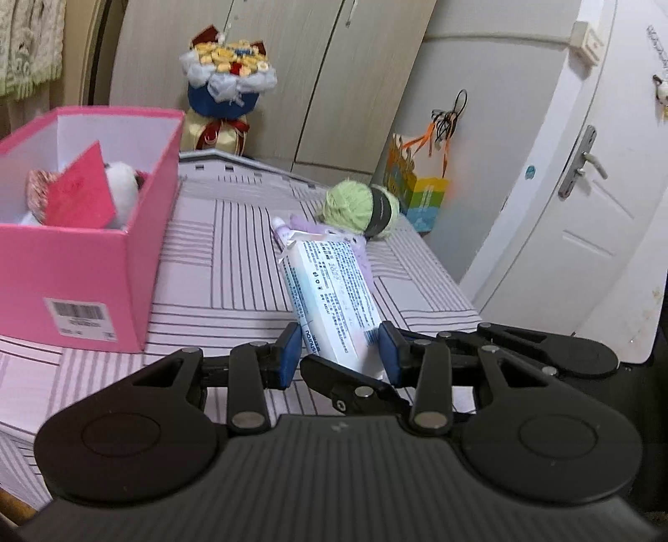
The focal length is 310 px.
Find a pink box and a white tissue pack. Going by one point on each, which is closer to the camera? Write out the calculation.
Pink box: at (73, 268), depth ≈ 13.0 cm
White tissue pack: at (335, 309), depth ≈ 15.7 cm
Depths: 13.0 < 15.7
Closer: pink box
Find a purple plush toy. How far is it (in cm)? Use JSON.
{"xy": [360, 239], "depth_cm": 39.0}
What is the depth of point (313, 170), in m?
1.173
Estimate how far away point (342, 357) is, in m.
0.146
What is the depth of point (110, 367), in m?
0.173
